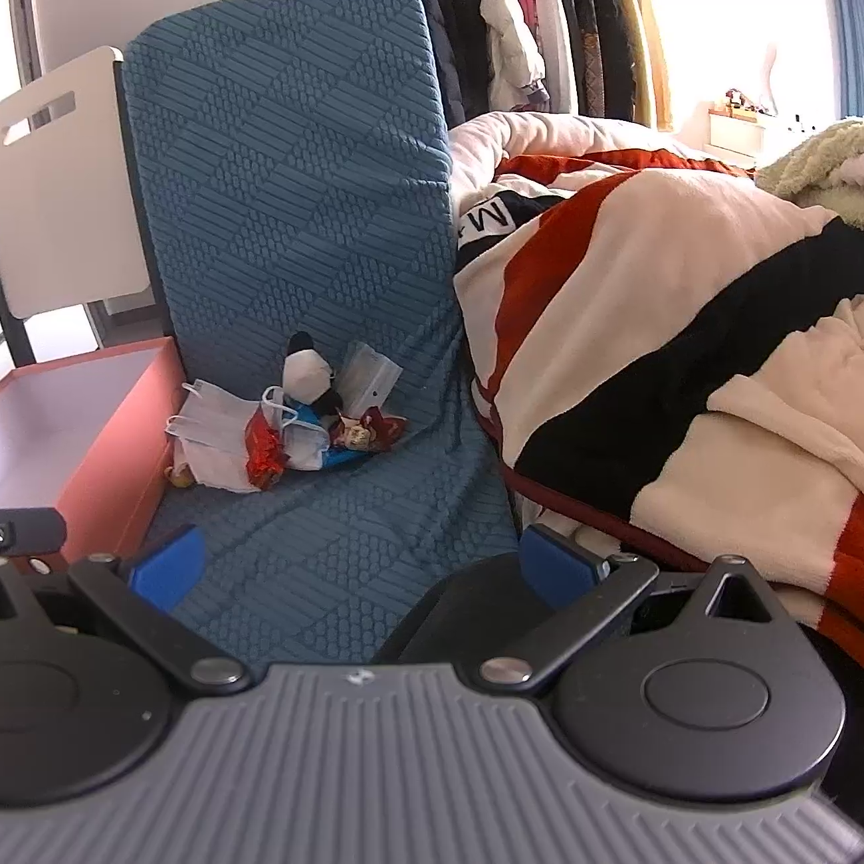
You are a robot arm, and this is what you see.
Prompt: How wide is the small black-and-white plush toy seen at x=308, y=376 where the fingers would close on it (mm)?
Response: 56 mm

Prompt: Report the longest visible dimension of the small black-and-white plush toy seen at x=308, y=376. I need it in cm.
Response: 9.6 cm

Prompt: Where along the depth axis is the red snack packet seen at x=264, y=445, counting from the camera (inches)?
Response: 19.9 in

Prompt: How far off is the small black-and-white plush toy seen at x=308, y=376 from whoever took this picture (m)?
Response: 0.517 m

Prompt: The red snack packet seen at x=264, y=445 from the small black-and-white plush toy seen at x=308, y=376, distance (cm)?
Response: 8.7 cm

